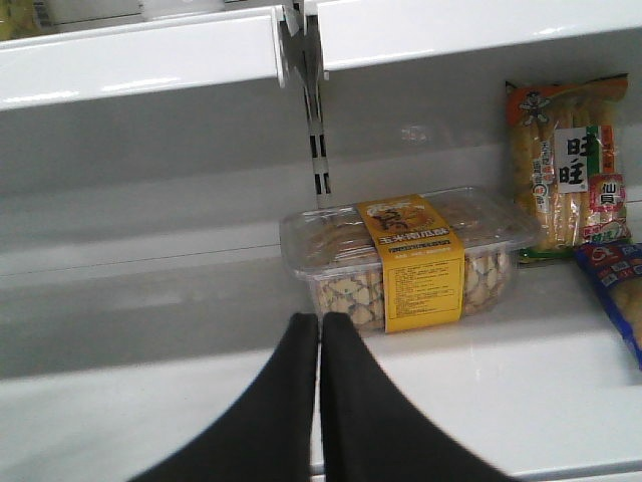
What's the z-distance of the snack bag @ column 568, row 166 from the camera, in millimetres? Leave out the unit. 551
What's the camera depth reading for the spot at column 466, row 127, in millimetres? Leave out the unit. 600
The blue packet @ column 616, row 291 is how far from the camera, in millimetres? Leave out the unit. 458
How far does the camera sit from the spot at column 89, row 373, in millimetres? Leave out the unit. 492
Check which of the spot at column 244, row 359 and the spot at column 185, row 240 is farther from the camera. spot at column 185, row 240
In this photo, does the spot at column 532, row 298 lie less than 900 mm from the point the shot was taken from? Yes or no? Yes
